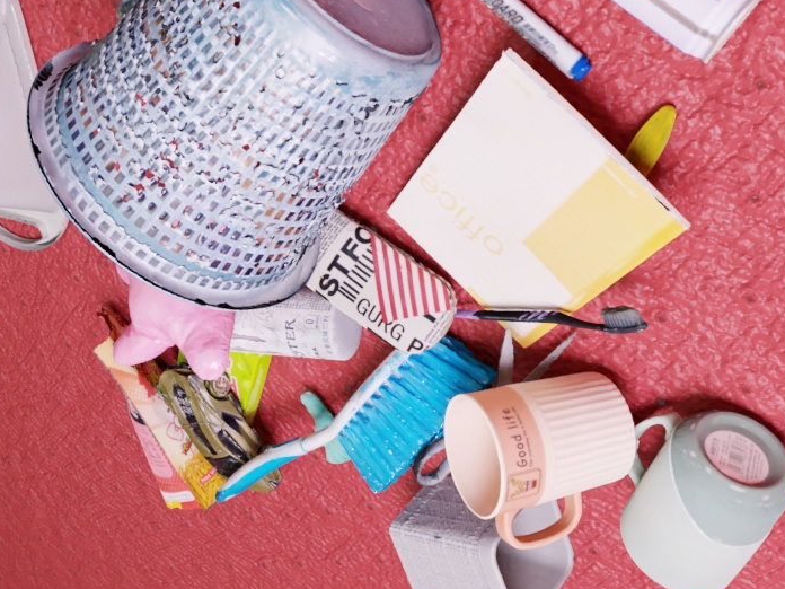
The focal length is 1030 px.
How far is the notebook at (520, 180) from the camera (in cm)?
67.1
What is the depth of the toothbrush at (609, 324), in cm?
70.7
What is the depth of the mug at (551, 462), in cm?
71.2
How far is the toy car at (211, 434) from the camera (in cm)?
96.8
